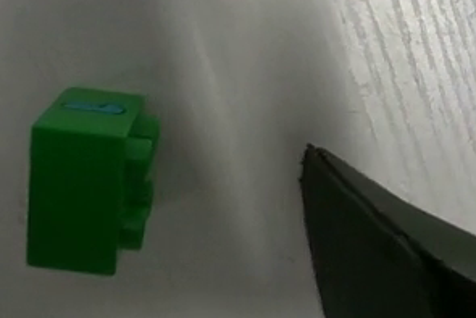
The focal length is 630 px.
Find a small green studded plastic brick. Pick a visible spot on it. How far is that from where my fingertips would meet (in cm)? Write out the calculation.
Where the fingertips would meet: at (141, 162), depth ≈ 14.9 cm
Small green studded plastic brick: at (94, 139), depth ≈ 12.5 cm
Forward = object depth − fingertip depth = 12.5 − 14.9 = -2.4 cm
Right of the fingertips ≈ -0.8 cm
Down from the fingertips ≈ -0.7 cm
Straight-line distance = √(forward² + right² + down²) = √((-2.4)² + (-0.8)² + (-0.7)²) = 2.6 cm
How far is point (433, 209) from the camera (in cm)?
15.5
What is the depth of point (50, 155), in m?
0.127
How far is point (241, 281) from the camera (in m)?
0.164
